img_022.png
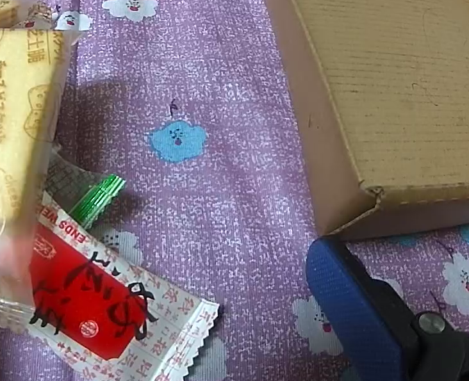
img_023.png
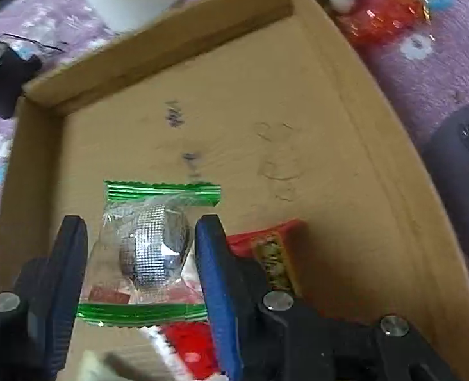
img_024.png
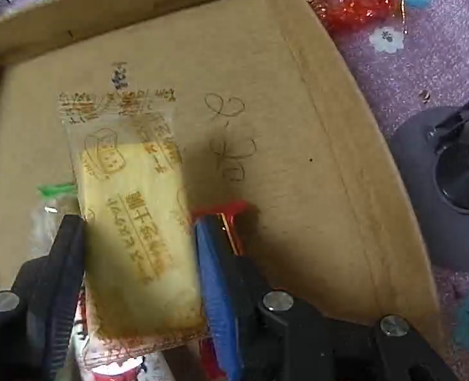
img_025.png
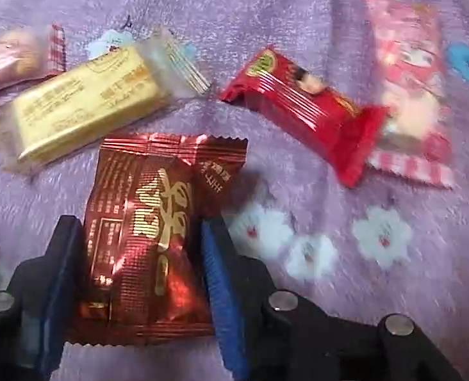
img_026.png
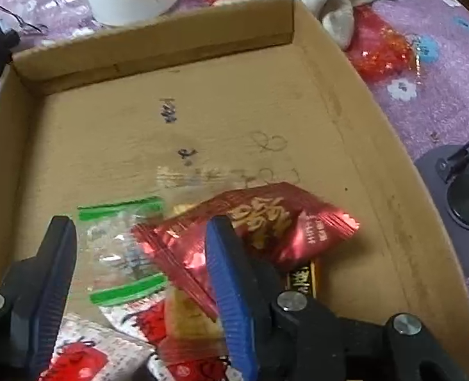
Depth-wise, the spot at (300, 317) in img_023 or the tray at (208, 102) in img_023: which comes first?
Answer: the spot at (300, 317) in img_023
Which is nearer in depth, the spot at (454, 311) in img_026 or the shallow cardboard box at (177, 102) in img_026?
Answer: the spot at (454, 311) in img_026
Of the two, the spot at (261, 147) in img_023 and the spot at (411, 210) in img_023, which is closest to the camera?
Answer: the spot at (411, 210) in img_023
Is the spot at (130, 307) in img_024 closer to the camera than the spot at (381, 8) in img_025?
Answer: yes
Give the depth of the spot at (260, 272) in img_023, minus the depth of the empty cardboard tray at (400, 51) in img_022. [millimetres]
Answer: -76mm
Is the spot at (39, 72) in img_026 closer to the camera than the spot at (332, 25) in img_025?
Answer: no
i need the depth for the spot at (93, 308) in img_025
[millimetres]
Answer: about 100mm
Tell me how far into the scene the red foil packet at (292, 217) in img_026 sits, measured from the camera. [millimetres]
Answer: about 153mm
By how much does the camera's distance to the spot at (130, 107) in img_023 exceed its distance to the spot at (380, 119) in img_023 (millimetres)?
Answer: about 96mm
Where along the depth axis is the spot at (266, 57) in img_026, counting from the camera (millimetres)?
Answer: about 262mm
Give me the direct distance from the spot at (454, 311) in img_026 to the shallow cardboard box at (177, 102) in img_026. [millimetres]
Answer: about 196mm
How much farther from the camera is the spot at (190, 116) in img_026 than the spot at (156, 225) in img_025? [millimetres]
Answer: 125mm
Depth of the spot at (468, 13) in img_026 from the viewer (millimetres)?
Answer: about 296mm
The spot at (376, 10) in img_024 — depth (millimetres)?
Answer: about 196mm
